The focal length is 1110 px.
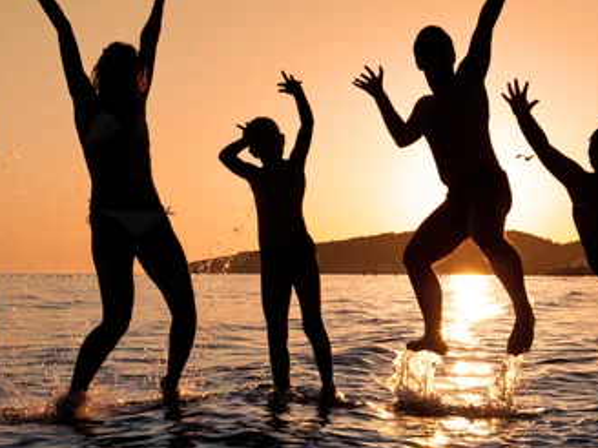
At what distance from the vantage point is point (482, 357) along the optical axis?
55.4ft

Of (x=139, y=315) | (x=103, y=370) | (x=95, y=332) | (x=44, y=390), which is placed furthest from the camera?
(x=139, y=315)

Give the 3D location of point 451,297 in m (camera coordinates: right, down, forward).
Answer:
(8.98, 4.36, 65.12)

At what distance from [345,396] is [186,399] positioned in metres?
1.76

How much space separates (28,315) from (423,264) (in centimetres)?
2058

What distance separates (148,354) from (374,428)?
28.6ft

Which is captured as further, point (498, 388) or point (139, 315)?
point (139, 315)

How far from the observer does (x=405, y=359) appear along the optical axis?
1138 centimetres

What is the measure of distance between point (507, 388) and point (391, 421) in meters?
1.73

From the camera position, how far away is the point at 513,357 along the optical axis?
409 inches

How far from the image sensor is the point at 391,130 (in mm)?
10167

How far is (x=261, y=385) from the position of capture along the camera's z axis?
12116 mm

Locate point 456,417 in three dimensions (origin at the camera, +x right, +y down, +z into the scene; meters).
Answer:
(1.40, 1.73, 9.81)

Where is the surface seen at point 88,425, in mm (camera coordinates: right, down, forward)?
(-1731, 1660, 9220)

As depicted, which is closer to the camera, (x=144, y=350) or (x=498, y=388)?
(x=498, y=388)

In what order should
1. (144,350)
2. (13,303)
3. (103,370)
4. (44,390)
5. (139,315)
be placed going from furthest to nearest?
(13,303) → (139,315) → (144,350) → (103,370) → (44,390)

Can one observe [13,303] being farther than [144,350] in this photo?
Yes

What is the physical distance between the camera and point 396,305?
41.0 metres

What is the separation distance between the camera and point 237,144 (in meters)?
10.3

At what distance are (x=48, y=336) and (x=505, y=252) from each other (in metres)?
13.6

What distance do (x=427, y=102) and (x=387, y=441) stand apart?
3190mm

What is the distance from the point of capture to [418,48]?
990cm

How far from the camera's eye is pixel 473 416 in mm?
9880
